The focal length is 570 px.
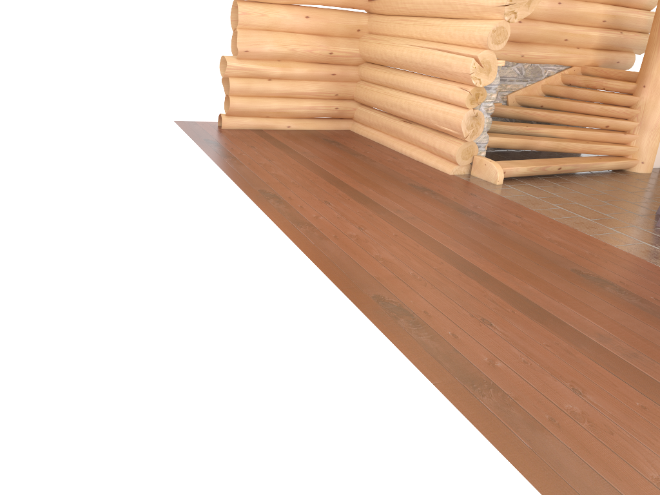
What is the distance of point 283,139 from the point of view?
898 cm

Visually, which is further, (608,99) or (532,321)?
(608,99)

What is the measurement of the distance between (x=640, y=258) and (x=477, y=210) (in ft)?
5.50

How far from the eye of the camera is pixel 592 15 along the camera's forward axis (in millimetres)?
9180

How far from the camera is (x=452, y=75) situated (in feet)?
24.8

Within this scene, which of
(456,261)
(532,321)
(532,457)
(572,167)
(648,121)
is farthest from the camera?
(648,121)

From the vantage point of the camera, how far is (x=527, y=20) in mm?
8779

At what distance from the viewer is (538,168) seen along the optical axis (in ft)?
25.6

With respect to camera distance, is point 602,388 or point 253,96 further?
point 253,96

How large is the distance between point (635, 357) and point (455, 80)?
5012mm

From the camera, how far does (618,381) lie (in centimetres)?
333

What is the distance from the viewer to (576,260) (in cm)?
512

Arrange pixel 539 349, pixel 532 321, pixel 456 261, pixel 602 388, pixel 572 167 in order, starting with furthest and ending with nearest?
pixel 572 167, pixel 456 261, pixel 532 321, pixel 539 349, pixel 602 388

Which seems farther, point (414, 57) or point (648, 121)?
point (648, 121)

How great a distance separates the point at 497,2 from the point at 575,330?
4.58 metres

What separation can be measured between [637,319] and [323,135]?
6438 mm

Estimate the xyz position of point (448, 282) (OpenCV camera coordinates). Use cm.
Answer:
(92, 27, 442)

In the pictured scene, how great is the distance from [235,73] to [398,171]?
10.9 ft

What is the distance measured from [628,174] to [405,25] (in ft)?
13.4

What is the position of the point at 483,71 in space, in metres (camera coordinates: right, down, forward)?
(1.94, -2.23, 7.26)

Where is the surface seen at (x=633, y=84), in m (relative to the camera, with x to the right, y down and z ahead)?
(4.65, -2.51, 8.77)

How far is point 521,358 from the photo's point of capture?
3.47 m

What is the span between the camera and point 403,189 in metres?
6.82
